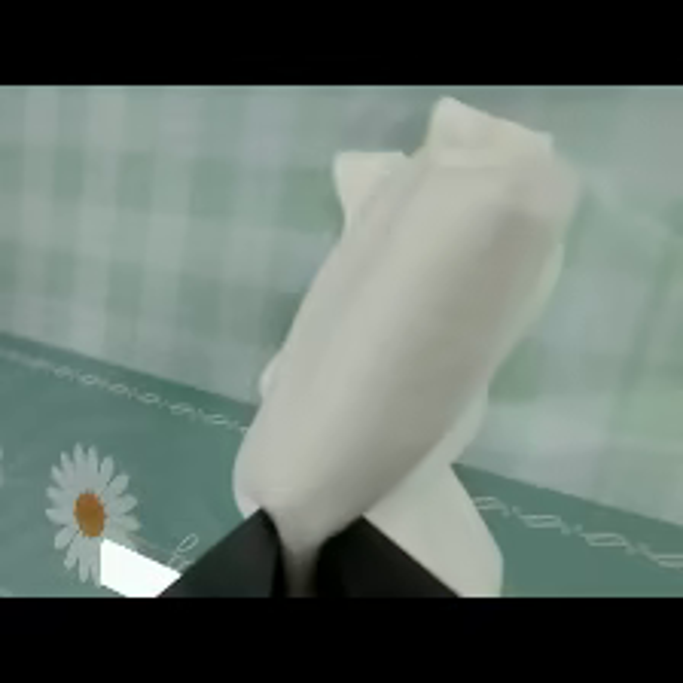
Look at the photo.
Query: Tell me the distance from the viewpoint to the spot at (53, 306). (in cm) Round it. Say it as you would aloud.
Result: Sixty-two centimetres
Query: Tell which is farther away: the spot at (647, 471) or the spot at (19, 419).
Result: The spot at (19, 419)
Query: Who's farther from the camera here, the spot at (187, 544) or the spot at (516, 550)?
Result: The spot at (187, 544)
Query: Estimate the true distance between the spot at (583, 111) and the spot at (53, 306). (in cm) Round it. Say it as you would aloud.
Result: Forty-five centimetres
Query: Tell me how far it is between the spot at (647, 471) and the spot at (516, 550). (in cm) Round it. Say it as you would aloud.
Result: Nine centimetres
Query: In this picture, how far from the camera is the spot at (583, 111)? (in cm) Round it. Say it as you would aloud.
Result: Thirty-five centimetres
